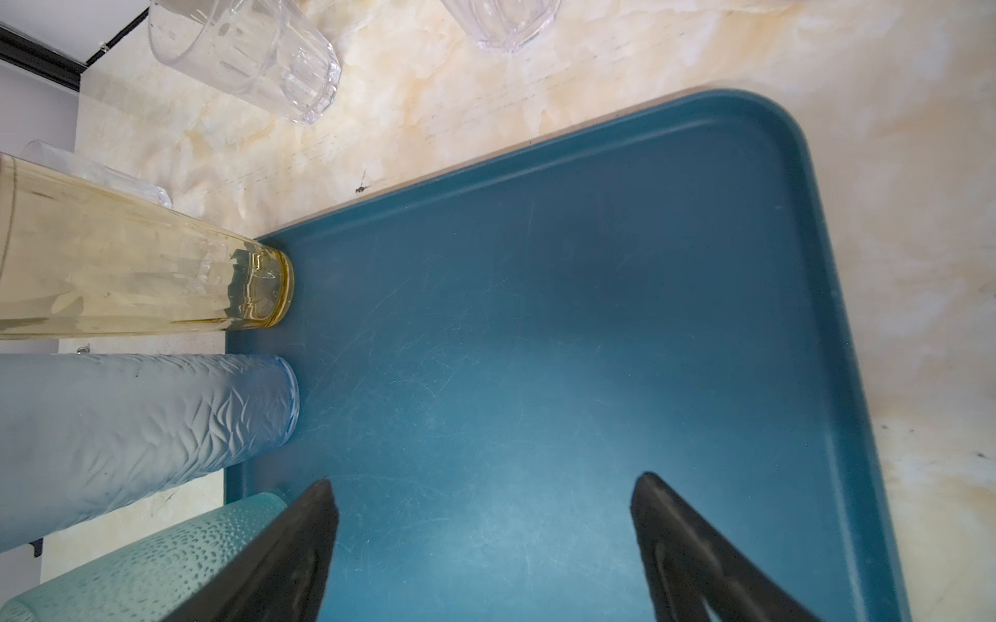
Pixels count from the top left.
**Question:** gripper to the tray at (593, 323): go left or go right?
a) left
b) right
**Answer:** b

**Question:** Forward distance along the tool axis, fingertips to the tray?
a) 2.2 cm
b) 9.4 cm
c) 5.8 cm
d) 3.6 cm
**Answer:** b

